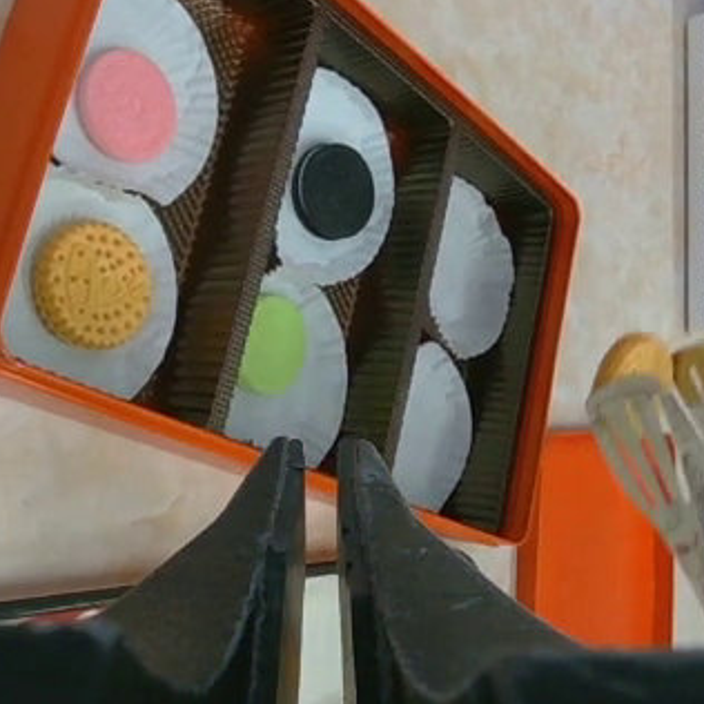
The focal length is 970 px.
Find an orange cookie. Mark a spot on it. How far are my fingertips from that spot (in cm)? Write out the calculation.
Where the fingertips would meet: at (318, 457), depth ≈ 14.9 cm
Orange cookie: at (90, 277), depth ≈ 36.2 cm
Forward = object depth − fingertip depth = 36.2 − 14.9 = 21.3 cm
Right of the fingertips ≈ -8.6 cm
Down from the fingertips ≈ -4.0 cm
Total distance = √(forward² + right² + down²) = √(21.3² + (-8.6)² + (-4.0)²) = 23.3 cm
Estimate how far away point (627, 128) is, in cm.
72.5
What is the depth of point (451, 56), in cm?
55.9
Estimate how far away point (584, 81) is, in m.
0.674
